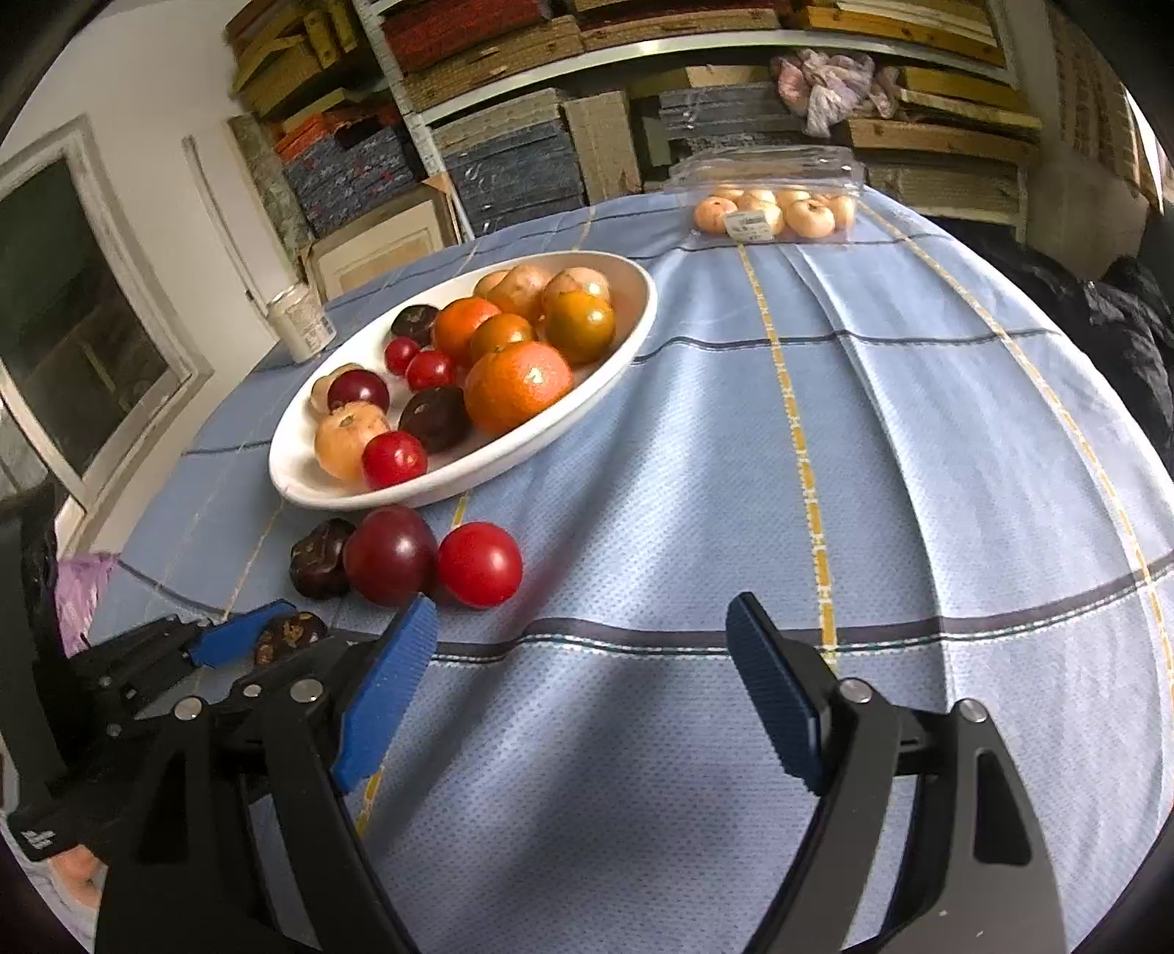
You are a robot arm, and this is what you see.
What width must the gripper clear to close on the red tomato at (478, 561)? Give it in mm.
32mm
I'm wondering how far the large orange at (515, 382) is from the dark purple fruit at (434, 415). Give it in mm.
58mm
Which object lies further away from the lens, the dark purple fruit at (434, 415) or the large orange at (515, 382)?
The dark purple fruit
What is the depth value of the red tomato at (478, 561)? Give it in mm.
154mm
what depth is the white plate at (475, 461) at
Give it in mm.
168mm
